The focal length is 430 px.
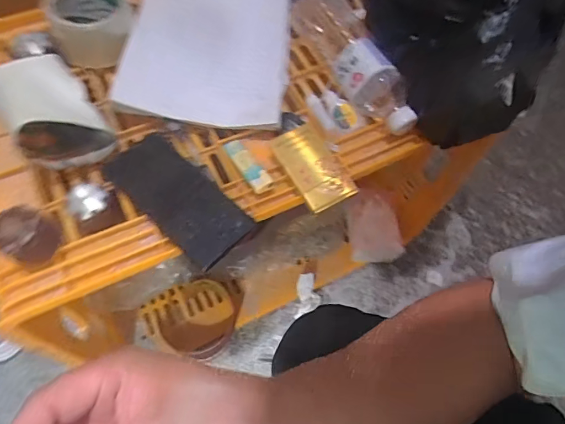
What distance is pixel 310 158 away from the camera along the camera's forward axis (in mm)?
471

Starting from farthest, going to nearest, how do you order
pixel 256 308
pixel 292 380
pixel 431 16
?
pixel 256 308 > pixel 431 16 > pixel 292 380

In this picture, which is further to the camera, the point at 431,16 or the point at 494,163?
the point at 494,163

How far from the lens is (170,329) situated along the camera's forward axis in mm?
815

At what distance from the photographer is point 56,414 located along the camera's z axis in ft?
0.610

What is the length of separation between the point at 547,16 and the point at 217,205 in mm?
388

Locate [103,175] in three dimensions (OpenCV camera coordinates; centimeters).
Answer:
(-19.5, -3.9, 46.8)

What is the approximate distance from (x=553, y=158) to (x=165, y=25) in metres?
0.917

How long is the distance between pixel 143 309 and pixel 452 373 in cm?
69.0

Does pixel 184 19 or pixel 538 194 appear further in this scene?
pixel 538 194

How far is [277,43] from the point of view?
0.688m

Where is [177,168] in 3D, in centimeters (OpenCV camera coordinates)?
(-11.2, -4.7, 45.8)

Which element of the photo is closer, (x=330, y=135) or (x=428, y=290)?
(x=330, y=135)

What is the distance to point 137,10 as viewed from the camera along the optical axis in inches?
23.97

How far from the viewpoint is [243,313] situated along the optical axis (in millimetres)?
852

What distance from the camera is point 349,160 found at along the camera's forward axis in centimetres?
50.2

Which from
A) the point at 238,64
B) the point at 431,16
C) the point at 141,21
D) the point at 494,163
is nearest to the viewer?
the point at 431,16

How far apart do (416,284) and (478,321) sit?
0.617m

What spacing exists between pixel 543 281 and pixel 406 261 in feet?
2.118

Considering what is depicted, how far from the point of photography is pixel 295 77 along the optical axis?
563 mm

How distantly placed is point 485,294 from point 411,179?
623mm

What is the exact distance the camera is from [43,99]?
16.73 inches

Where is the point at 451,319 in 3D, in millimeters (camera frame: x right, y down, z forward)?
(124, 79, 316)
